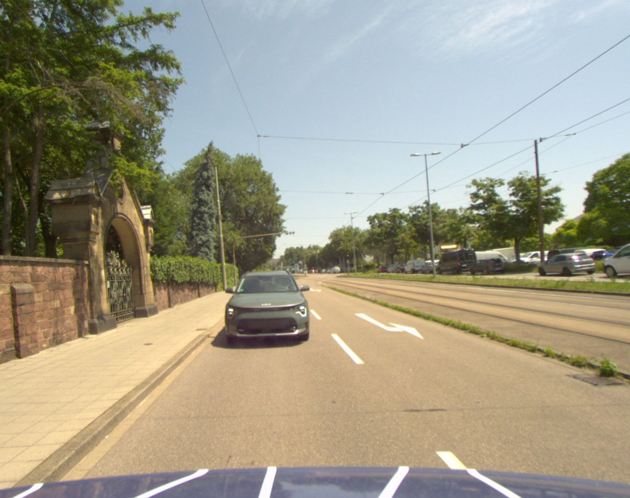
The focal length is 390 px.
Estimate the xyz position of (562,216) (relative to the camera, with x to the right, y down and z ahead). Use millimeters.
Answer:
(20001, -2531, 34954)

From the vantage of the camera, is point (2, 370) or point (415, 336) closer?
point (2, 370)

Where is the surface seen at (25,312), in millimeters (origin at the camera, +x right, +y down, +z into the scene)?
(-5609, 1208, 6856)

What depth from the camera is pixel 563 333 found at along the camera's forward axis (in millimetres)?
9102

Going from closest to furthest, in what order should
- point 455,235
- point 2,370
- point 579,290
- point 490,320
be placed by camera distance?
point 2,370 → point 490,320 → point 579,290 → point 455,235

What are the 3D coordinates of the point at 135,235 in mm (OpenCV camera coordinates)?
(-6442, -486, 13200)

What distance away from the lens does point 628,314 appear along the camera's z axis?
36.7 feet

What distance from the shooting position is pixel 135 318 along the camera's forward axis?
43.6 ft

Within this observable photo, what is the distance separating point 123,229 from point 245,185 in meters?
34.7

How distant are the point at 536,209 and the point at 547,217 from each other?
233cm

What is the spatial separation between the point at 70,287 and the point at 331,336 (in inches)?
257

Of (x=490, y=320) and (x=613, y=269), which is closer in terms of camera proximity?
(x=490, y=320)

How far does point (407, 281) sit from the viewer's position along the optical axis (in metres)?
34.4

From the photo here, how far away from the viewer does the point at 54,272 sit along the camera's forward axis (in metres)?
8.14

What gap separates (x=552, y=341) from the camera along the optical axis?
324 inches

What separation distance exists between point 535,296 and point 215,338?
13540 millimetres

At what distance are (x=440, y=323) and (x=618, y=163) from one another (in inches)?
2220

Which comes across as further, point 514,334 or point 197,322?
point 197,322

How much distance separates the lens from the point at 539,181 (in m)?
35.1

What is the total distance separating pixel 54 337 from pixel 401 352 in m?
7.43

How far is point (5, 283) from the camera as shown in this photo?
257 inches

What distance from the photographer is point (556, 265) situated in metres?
29.0

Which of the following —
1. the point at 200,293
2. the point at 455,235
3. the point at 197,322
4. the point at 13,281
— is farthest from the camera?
the point at 455,235
